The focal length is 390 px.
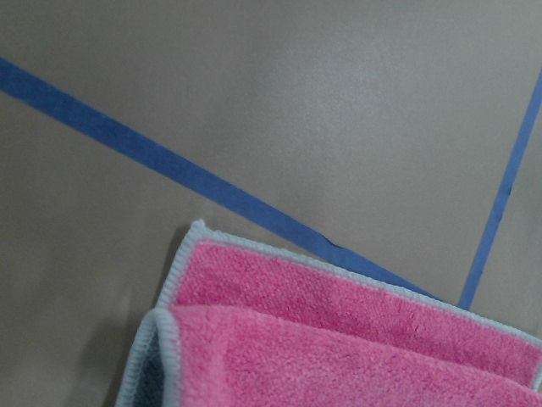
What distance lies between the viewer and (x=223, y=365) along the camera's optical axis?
0.493ft

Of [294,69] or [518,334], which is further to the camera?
[518,334]

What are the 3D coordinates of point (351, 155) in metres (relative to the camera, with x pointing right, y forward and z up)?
(0.039, 0.191, 0.024)

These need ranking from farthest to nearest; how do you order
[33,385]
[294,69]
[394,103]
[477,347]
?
[477,347], [394,103], [294,69], [33,385]

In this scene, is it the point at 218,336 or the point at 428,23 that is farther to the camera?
the point at 428,23

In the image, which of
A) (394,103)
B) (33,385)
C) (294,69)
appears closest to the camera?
(33,385)

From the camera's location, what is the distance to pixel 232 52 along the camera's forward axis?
16.6cm

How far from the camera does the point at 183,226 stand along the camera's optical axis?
0.160m

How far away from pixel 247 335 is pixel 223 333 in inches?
0.43

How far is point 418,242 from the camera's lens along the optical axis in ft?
0.688

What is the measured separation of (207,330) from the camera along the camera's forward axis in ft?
0.494

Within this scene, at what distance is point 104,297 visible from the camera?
0.150 meters

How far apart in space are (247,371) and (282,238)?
2.25 inches

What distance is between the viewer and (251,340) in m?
0.159

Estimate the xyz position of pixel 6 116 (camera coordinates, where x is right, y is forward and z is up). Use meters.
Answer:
(-0.091, 0.135, 0.031)

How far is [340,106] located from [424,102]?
53 mm

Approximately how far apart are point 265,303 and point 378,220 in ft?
0.237

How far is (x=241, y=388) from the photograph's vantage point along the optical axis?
152 millimetres

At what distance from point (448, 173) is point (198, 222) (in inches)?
5.57

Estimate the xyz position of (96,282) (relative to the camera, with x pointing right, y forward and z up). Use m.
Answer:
(-0.066, 0.148, -0.029)

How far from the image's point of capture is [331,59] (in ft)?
0.608

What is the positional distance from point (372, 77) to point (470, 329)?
0.150 metres

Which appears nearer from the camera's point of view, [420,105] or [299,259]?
[299,259]
